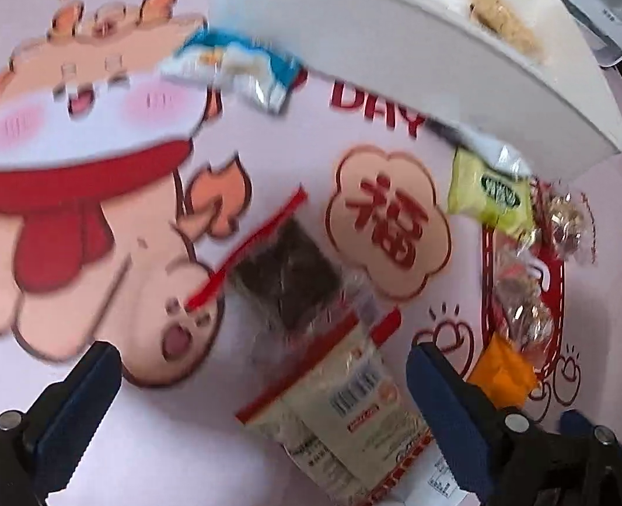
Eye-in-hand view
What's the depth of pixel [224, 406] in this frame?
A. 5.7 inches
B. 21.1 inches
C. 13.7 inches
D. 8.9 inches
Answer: A
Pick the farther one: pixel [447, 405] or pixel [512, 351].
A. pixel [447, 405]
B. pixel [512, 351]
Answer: B
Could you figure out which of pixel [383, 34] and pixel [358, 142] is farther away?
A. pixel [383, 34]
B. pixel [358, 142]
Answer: B
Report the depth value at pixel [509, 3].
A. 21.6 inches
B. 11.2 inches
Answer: B
